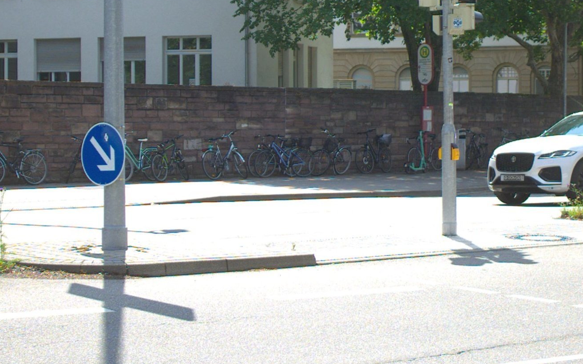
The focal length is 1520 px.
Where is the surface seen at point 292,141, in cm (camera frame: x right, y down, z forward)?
(2, -103, 3867)

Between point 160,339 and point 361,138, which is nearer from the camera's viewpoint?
point 160,339

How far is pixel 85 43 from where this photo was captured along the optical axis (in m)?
51.2

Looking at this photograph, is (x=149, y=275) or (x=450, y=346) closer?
(x=450, y=346)

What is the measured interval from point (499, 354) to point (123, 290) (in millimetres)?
3969

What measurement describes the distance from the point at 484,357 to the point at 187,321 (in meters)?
2.34

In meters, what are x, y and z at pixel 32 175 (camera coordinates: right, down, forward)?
(-5.58, -0.14, 32.75)

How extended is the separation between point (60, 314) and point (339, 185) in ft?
81.0

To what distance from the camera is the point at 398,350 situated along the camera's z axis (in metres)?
9.80

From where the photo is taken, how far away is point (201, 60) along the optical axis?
178ft

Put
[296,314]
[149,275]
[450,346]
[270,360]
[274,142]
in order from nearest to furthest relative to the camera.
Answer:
[270,360] < [450,346] < [296,314] < [149,275] < [274,142]

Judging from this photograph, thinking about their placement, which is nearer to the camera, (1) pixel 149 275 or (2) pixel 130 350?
(2) pixel 130 350

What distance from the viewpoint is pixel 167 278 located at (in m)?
13.4

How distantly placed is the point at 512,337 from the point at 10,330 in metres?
3.41

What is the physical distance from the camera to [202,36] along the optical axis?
49812 millimetres

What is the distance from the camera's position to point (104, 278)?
13.1 m

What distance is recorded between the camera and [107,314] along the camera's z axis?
36.5 feet

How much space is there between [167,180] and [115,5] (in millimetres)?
16787

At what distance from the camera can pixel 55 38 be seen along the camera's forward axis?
51231 millimetres

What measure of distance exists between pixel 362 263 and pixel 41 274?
3.22 metres

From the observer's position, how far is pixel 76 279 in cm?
1306

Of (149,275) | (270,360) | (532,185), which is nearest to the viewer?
(270,360)

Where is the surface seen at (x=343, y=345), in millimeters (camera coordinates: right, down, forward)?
(339, 1062, 10003)
